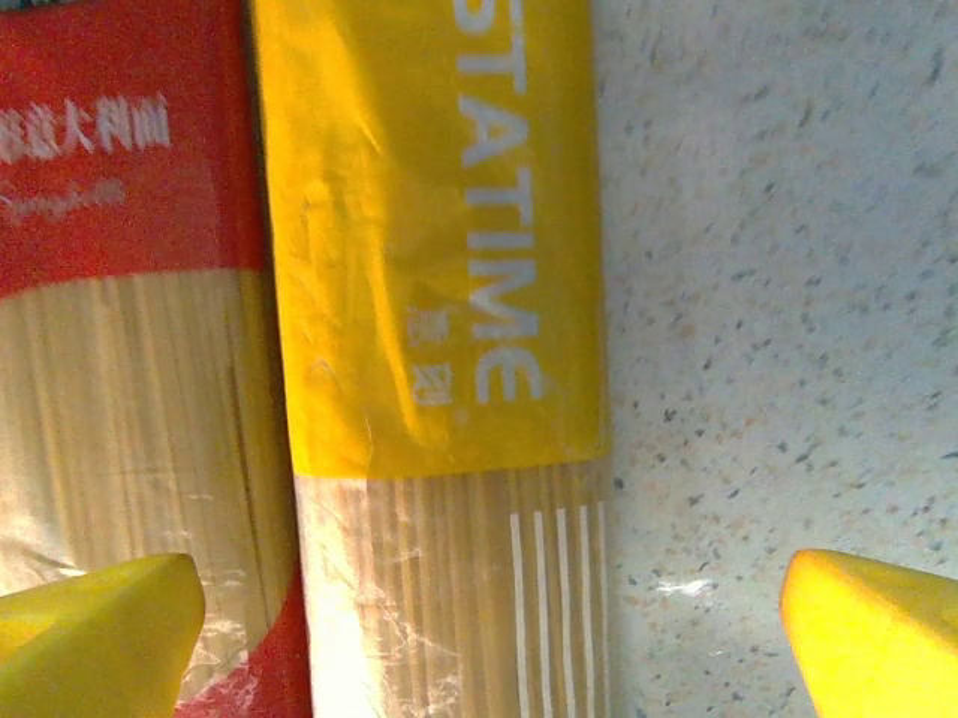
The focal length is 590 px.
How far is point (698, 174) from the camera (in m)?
0.152
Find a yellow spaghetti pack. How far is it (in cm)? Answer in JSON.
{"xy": [430, 123], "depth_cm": 13.0}
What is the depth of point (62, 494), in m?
0.143
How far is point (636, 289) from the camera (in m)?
0.155
